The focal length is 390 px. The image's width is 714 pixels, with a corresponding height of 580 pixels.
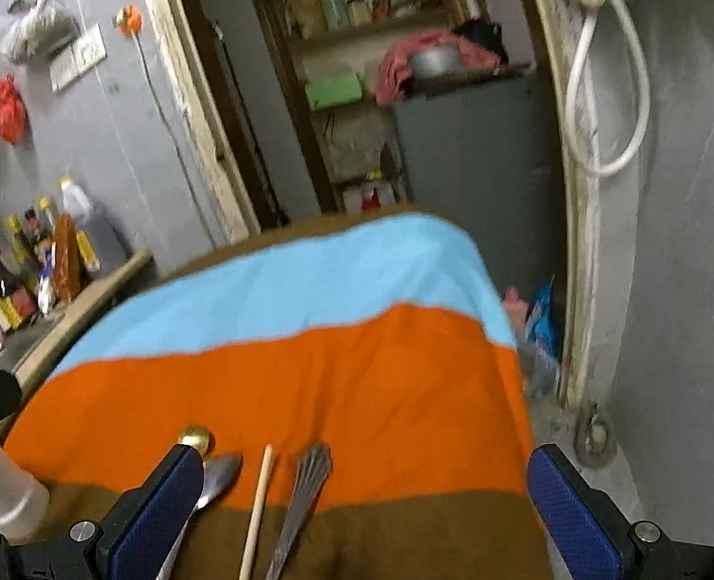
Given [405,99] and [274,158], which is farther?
[274,158]

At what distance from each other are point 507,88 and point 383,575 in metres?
1.111

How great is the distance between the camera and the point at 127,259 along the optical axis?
0.775 meters

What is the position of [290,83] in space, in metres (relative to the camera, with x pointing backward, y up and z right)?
(-1.666, 1.006, -0.320)

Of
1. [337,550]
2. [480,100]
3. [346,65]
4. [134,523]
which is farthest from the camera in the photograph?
[346,65]

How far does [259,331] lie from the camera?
1.086 feet

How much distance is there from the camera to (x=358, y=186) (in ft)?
6.478

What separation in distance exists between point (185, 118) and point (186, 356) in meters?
0.555

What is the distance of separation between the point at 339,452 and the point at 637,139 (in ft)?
2.229

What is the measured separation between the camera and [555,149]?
0.714m

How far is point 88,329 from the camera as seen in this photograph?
608mm

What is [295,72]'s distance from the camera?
169.2 centimetres

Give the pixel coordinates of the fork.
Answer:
(271, 575)

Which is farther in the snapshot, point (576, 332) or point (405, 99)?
point (405, 99)

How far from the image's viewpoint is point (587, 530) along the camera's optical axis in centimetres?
6.4

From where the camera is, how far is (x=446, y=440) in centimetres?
19.7

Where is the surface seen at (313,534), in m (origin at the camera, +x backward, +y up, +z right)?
(-0.162, -0.119, -0.022)

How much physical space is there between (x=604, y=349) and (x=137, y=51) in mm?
1263
